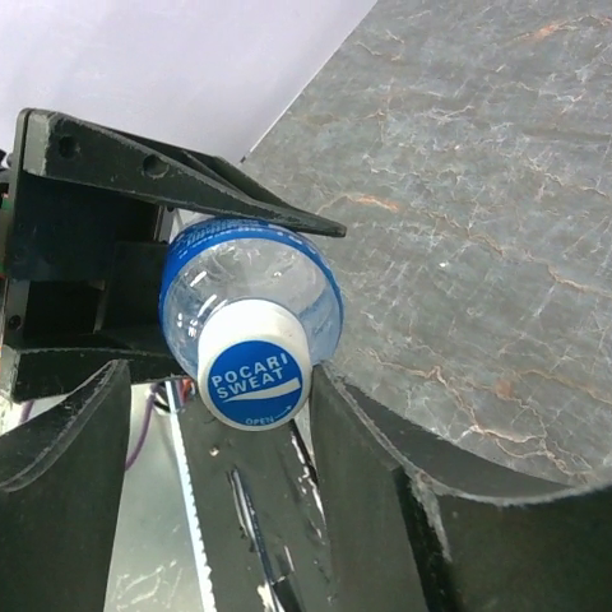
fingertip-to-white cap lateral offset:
8 millimetres to the right
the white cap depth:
133 millimetres
